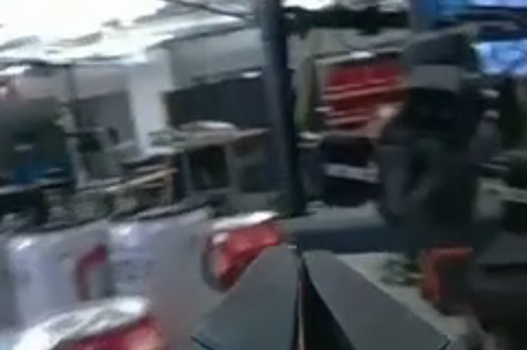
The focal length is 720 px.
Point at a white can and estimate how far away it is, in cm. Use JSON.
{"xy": [60, 249], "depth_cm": 37.6}
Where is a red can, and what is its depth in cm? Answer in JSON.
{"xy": [105, 333], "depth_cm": 28.3}
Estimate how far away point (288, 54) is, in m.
1.287
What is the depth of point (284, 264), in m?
0.098
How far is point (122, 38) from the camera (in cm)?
565.3
